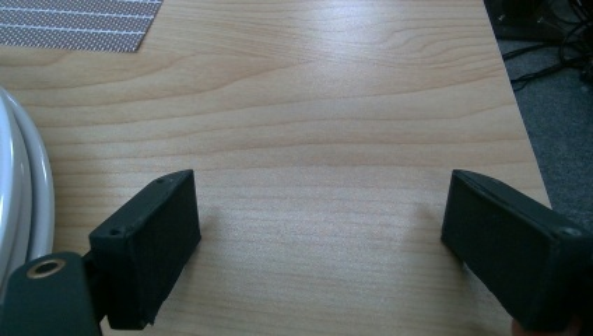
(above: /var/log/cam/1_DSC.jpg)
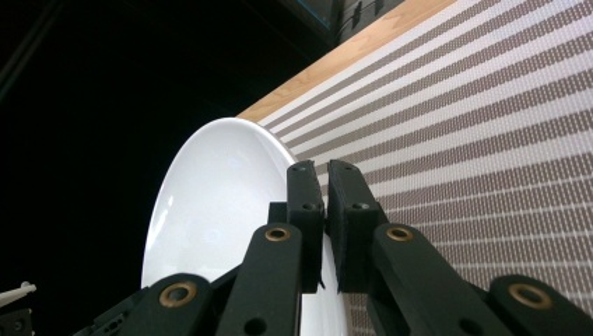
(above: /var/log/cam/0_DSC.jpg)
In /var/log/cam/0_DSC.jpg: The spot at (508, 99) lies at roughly 7.1 inches from the camera.
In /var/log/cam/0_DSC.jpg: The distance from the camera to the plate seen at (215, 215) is 8.4 inches.
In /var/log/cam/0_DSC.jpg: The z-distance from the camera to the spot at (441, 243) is 7.0 inches.
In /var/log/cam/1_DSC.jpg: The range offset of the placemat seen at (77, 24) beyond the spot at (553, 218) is 3.5 inches.
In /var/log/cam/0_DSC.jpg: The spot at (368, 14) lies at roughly 57.2 inches from the camera.
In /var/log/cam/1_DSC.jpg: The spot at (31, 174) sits 3.5 inches from the camera.
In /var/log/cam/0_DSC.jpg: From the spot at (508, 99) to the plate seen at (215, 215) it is 7.9 inches.
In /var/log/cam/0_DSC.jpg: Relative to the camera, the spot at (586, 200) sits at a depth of 5.4 inches.
